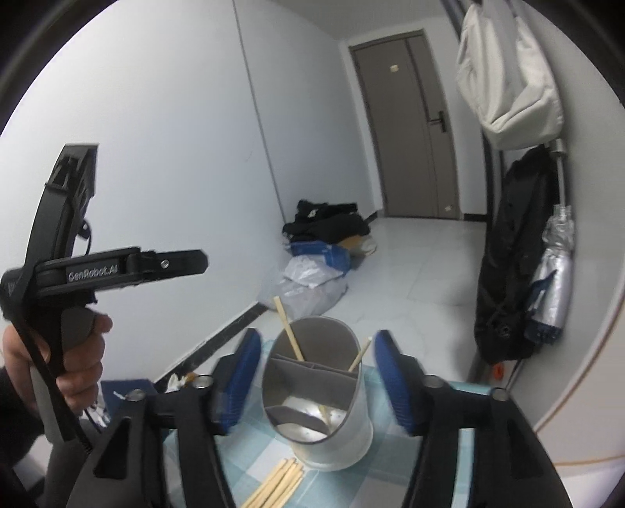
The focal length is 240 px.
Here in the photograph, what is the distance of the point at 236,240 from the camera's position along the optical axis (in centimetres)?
120.8

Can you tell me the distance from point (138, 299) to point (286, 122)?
1358 millimetres

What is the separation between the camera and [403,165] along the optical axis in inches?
87.39

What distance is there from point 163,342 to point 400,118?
2.621m

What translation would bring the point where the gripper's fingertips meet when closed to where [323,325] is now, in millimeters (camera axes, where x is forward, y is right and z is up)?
(122, 3, -22)

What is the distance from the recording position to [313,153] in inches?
64.80

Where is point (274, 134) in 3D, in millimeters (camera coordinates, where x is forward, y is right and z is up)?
(1314, -283, 850)

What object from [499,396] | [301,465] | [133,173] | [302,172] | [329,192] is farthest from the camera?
[329,192]

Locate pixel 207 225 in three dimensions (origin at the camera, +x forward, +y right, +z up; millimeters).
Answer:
(1059, -542, 215)

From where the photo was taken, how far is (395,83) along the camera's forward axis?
69.53 inches

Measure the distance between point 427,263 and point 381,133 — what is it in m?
1.531

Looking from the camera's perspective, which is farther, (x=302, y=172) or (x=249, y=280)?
(x=302, y=172)

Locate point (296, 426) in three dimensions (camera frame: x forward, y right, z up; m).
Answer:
(0.216, -0.025, -0.166)

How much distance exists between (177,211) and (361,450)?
3.572 ft

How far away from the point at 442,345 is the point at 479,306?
1.724 ft

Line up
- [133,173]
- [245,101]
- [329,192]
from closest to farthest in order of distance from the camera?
[133,173] → [245,101] → [329,192]

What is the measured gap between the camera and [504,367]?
0.626 m

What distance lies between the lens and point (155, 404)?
0.210 feet

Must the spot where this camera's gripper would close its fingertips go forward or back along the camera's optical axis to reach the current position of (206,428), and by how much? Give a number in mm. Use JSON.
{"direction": "back", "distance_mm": 72}

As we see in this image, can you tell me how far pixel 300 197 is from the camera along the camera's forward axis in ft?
5.178

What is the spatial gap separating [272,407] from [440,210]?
251.1cm

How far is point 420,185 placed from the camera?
7.309ft

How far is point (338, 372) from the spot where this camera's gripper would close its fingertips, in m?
0.111

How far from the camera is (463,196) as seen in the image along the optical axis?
2.008 m

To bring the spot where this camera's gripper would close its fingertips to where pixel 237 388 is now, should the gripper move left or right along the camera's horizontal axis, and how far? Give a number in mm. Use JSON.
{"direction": "left", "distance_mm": 33}

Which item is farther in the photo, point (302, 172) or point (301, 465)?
point (302, 172)

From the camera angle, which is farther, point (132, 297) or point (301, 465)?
point (132, 297)
